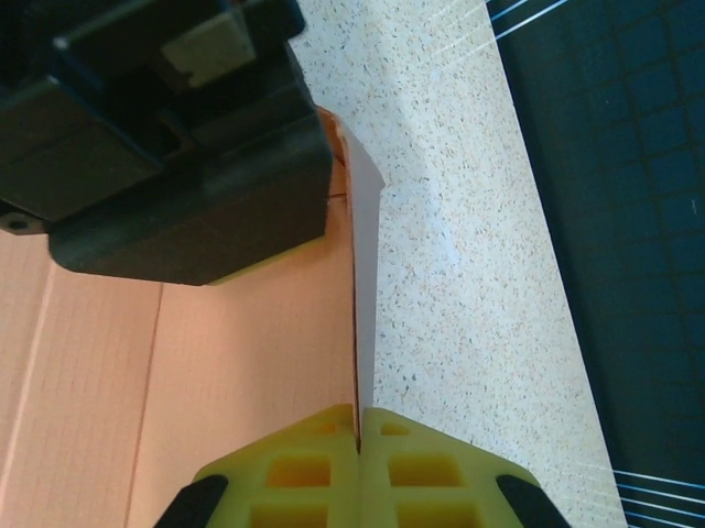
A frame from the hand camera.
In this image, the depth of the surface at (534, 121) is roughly 0.439 m.
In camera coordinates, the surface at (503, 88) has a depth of 0.415 m.
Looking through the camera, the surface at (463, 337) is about 0.317 m away.
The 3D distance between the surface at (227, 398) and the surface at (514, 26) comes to 0.447 m.
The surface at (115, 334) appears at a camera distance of 0.151 m.
